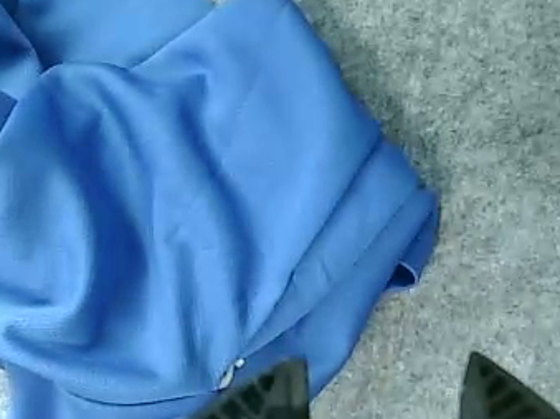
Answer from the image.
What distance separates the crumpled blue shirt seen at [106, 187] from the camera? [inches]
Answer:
9.1
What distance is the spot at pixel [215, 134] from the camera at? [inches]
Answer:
9.3
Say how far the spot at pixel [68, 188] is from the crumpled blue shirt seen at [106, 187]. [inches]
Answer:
0.7
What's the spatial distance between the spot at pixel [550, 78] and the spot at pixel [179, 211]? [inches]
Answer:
4.9
